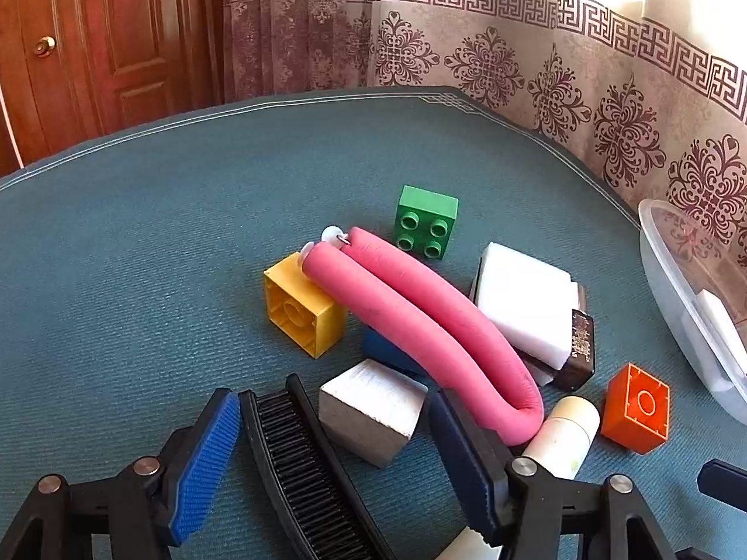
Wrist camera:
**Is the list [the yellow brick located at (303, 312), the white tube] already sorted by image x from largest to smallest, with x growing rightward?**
No

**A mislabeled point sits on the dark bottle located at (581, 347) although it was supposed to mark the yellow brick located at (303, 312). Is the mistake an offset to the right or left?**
Right

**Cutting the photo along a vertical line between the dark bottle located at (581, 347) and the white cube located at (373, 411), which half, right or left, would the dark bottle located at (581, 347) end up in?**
Right

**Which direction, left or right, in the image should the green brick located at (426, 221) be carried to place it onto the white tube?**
Right

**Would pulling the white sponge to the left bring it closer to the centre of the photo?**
Yes

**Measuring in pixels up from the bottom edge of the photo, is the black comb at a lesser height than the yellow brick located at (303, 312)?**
Yes

